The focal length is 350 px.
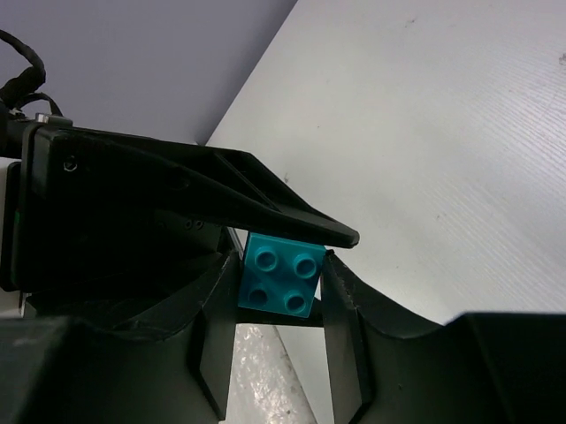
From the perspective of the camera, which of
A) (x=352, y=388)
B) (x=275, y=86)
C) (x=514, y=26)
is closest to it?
(x=352, y=388)

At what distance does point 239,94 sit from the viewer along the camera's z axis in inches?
28.70

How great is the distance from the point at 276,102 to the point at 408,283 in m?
0.397

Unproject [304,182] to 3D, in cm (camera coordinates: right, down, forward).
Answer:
(3.7, -4.2, 51.7)

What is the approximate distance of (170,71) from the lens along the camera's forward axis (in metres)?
0.689

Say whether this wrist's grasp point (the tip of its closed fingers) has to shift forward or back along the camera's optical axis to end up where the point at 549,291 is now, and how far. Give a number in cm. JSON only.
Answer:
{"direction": "forward", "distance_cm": 12.8}

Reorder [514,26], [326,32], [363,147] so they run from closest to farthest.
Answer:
[514,26] → [363,147] → [326,32]

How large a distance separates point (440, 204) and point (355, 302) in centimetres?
30.9

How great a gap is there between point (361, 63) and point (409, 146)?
16.5cm

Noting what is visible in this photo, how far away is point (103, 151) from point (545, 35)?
15.76 inches

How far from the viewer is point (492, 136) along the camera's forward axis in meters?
0.338

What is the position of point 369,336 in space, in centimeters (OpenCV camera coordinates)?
(1.7, 2.4, 6.5)

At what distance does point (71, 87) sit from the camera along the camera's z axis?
2.094ft

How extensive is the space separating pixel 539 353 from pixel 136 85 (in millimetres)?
764

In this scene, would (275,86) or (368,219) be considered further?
(275,86)

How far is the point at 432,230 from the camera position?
359 mm

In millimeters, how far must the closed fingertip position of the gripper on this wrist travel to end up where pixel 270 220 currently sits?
19

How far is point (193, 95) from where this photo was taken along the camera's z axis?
0.739 m

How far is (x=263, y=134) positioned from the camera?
0.625 metres

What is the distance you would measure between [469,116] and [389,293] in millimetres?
205

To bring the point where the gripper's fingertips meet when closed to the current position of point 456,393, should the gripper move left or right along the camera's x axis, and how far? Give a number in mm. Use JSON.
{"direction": "right", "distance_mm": 19}

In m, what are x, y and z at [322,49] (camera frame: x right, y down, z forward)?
(0.069, -0.260, 0.561)

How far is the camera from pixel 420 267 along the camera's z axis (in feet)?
1.177

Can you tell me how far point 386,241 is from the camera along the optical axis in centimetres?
39.5

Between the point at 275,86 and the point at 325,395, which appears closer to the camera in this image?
the point at 325,395

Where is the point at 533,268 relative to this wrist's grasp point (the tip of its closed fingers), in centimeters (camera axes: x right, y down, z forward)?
(21.2, 2.7, 13.9)
